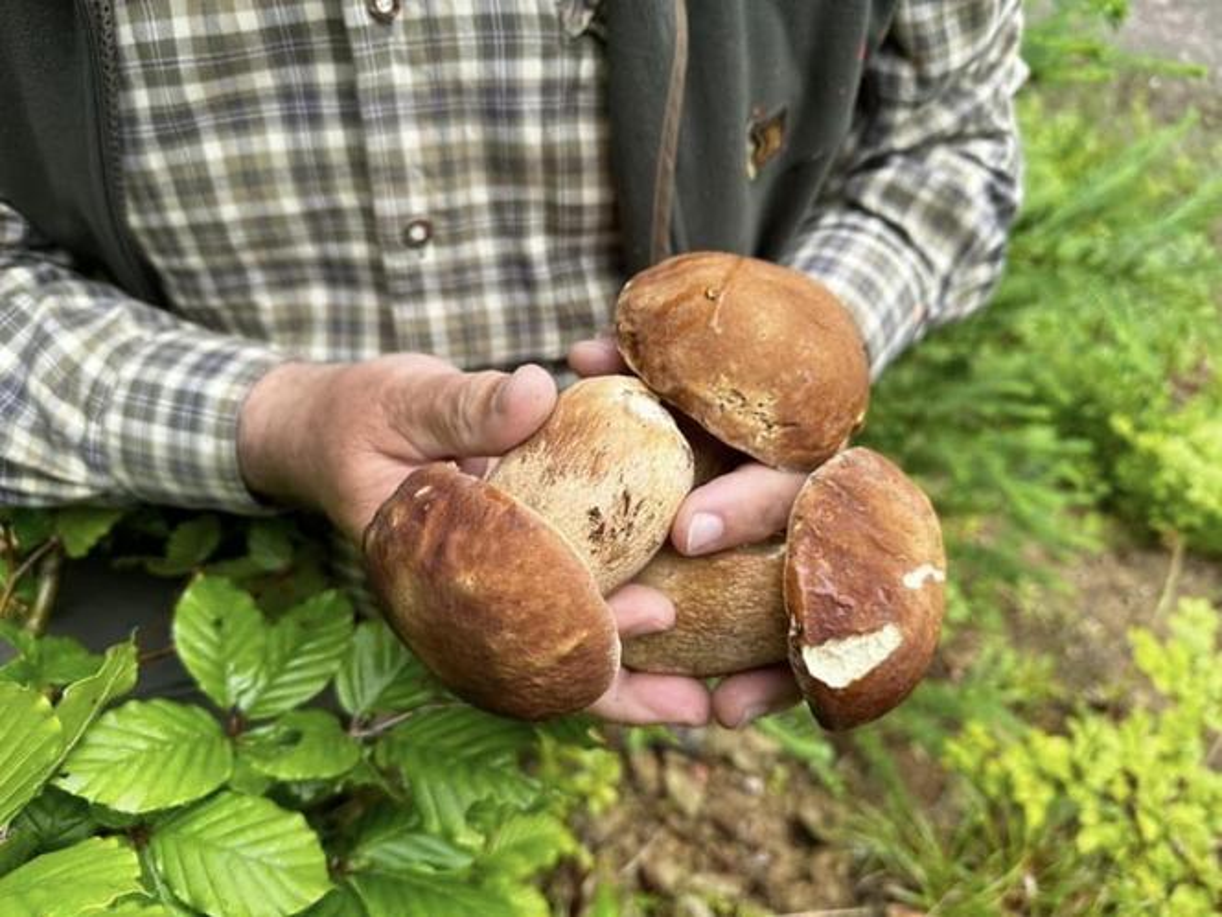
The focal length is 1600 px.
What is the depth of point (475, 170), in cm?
63.4
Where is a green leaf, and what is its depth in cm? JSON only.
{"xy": [149, 757], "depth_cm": 49.9}
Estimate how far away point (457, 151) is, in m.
0.625
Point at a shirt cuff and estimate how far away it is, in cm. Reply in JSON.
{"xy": [181, 418], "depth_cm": 63.2}
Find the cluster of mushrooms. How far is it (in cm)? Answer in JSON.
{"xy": [630, 490], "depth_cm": 52.6}
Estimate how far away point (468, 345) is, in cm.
68.1
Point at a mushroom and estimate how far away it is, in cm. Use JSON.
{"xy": [530, 553], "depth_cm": 48.8}
